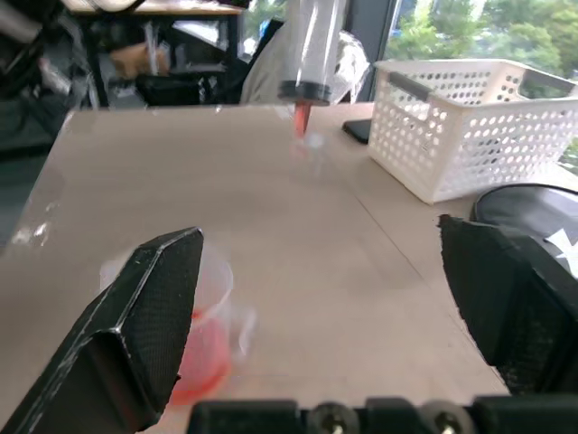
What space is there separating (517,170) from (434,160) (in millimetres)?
117

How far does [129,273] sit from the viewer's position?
71 millimetres

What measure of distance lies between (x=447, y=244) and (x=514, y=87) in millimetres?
525

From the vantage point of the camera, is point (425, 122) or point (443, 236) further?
point (425, 122)

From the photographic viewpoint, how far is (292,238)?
1.194 ft

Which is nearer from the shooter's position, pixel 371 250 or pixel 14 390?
pixel 14 390

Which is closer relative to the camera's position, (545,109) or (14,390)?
(14,390)

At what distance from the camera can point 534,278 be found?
2.62 inches

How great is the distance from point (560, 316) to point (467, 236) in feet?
0.097

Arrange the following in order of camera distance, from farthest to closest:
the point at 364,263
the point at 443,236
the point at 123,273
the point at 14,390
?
1. the point at 364,263
2. the point at 14,390
3. the point at 443,236
4. the point at 123,273

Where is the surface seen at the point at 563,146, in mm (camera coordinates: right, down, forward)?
(352, -87, 443)

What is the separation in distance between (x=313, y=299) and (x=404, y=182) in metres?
0.233

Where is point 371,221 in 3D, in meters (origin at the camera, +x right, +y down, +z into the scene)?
(0.095, 0.007, 0.388)

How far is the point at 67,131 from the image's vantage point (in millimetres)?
540

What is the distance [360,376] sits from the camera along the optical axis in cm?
24.7

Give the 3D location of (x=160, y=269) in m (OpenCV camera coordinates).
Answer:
(-0.026, 0.011, 0.075)

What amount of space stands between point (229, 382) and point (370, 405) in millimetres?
204

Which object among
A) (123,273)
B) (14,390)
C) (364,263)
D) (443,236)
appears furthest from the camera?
(364,263)

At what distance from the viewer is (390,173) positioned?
48.4 cm

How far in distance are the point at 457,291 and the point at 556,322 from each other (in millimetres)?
31

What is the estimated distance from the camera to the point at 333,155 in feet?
1.697

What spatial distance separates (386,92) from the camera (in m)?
0.475

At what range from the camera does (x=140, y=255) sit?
0.252ft
